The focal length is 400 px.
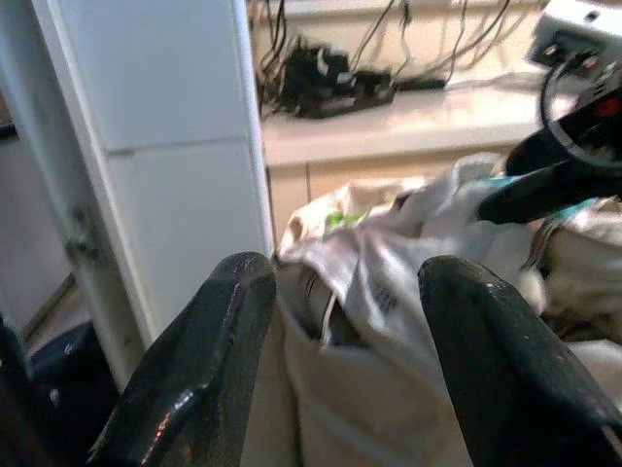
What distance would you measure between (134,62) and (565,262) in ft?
1.177

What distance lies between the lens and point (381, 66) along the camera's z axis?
107.6 cm

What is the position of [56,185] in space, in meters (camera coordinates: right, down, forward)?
(-0.213, -0.044, 0.323)

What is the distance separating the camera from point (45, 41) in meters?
0.278

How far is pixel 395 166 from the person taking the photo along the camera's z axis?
2.173ft

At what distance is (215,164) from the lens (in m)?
0.344

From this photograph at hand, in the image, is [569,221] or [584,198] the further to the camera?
[569,221]

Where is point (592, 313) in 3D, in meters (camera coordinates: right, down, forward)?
(0.206, 0.056, 0.289)

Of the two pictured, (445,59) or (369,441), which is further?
(445,59)

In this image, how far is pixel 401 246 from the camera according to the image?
0.895 ft

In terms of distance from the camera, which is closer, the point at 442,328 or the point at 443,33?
the point at 442,328

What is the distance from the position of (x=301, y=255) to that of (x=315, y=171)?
367 millimetres

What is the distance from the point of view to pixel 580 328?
0.294 metres

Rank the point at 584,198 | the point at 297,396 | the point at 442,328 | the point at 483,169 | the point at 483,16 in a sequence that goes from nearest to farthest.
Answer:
the point at 442,328 → the point at 584,198 → the point at 483,169 → the point at 297,396 → the point at 483,16

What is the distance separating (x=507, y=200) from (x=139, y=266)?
31.9cm

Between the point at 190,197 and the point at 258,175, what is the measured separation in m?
0.063

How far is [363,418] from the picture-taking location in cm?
30.8

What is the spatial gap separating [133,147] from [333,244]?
0.186 m

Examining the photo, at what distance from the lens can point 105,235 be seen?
35.0cm

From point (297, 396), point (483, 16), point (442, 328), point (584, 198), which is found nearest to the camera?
point (442, 328)

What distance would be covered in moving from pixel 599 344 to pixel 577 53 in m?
0.192

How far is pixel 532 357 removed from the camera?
6.0 centimetres

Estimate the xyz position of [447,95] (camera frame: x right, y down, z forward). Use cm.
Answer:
(33.1, -35.3, 97.0)
